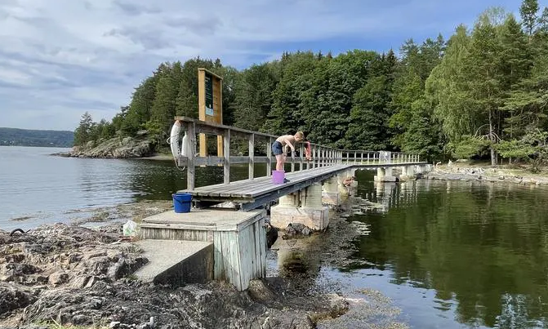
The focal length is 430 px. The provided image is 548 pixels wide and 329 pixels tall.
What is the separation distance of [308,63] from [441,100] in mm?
34934

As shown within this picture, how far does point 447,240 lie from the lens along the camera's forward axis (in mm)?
13689

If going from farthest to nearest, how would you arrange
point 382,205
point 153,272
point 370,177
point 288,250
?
1. point 370,177
2. point 382,205
3. point 288,250
4. point 153,272

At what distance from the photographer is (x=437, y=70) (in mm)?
51358

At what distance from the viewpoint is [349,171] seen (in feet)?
93.8

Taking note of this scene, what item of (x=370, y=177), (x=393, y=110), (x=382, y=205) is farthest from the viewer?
(x=393, y=110)

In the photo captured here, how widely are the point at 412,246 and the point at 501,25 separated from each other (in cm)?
4131

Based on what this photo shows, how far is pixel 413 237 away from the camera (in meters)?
14.3

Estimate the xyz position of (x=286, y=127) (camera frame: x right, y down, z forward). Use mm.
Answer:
(2464, -6105, 73686)

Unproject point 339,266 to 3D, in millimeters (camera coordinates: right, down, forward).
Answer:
(1722, 2650, 10773)

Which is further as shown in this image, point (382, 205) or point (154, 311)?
point (382, 205)

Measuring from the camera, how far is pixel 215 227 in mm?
6381

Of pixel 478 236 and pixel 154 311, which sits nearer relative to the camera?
pixel 154 311

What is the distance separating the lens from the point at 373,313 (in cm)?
753

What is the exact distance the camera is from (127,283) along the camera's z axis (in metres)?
4.69

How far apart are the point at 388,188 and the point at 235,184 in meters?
22.7

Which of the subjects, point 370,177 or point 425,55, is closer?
point 370,177

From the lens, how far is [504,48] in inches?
1664

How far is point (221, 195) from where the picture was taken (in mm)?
8250

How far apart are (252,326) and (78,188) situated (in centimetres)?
2693

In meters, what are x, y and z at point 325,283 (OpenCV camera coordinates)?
(1.17, 2.67, 9.29)

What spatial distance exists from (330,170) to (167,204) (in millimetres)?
8120

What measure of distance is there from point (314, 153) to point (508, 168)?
26717 millimetres
